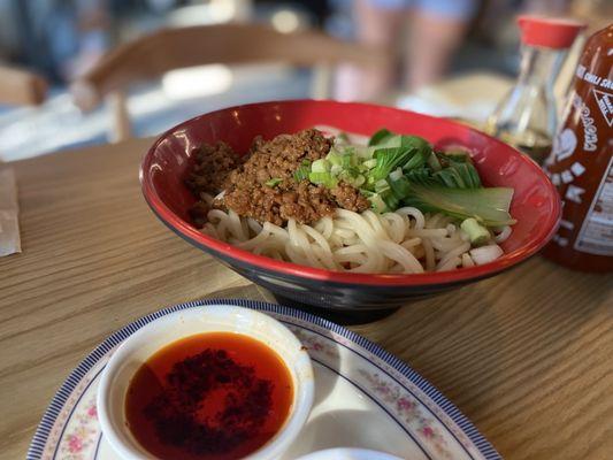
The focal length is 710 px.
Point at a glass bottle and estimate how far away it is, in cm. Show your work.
Position in the image: (534, 87)
Edges: (519, 150), (551, 20)
Span in pixels = √((551 - 519)² + (150 - 20)²) = 134 px
Real span ≈ 9.8 cm
Depth = focal length × real span / span in pixels = 710 × 9.8 / 134 = 51.9 cm
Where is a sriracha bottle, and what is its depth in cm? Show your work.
Position in the image: (587, 162)
Edges: (580, 268), (596, 33)
Span in pixels = √((596 - 580)² + (268 - 33)²) = 236 px
Real span ≈ 13.3 cm
Depth = focal length × real span / span in pixels = 710 × 13.3 / 236 = 40.0 cm
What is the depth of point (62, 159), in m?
0.510
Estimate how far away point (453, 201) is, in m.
0.393
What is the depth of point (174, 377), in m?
0.321
